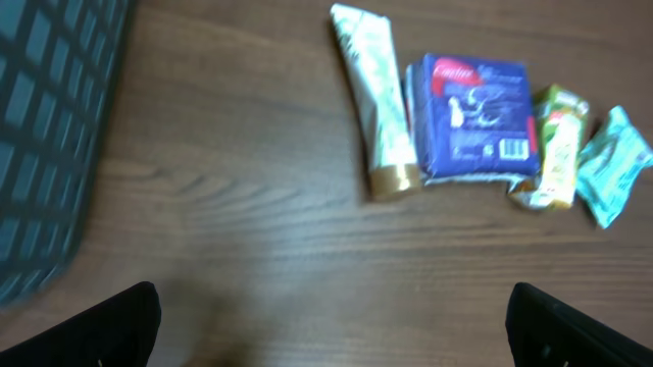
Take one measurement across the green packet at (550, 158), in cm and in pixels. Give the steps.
Physical size ≈ 14.1 cm
Edges: (537, 209), (568, 91)
Size in the image = √((568 - 537)² + (209 - 91)²) = 122 px
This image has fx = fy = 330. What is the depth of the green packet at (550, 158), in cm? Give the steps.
Distance from the camera = focal length · physical size / size in the image = 330 · 14.1 / 122 = 38.1 cm
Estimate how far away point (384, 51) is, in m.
0.354
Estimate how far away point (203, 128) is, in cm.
32.8
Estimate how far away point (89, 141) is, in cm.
25.6
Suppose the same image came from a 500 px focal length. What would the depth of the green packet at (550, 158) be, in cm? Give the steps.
Distance from the camera = focal length · physical size / size in the image = 500 · 14.1 / 122 = 57.8 cm
